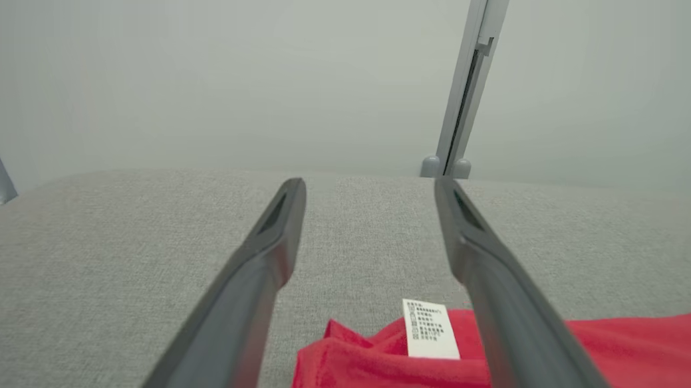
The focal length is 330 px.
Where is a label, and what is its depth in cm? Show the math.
Position in the image: (428, 329)
Edge pixels: (427, 302), (434, 358)
Span in the image = sqrt((434 - 427)^2 + (358 - 302)^2) = 56 px
Real span: about 2.8 cm
Depth = focal length * real span / span in the image = 330 * 2.8 / 56 = 16.5 cm
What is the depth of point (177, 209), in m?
0.304
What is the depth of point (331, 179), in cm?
38.7
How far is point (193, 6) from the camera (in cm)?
56.2
